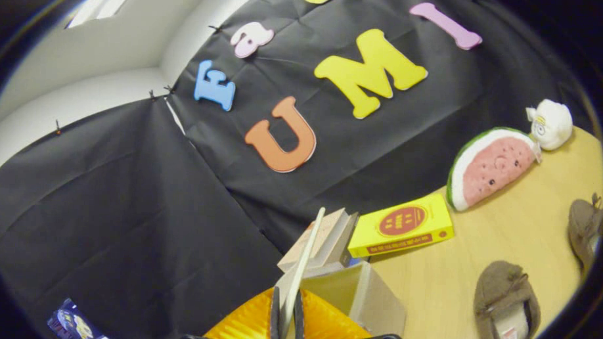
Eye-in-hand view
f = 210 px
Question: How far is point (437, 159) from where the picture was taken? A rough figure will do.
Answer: 67 centimetres

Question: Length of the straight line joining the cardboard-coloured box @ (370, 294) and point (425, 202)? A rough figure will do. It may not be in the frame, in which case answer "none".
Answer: 43 centimetres

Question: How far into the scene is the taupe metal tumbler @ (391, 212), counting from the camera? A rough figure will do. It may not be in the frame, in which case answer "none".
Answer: none

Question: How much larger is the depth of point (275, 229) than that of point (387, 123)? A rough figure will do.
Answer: 35 centimetres

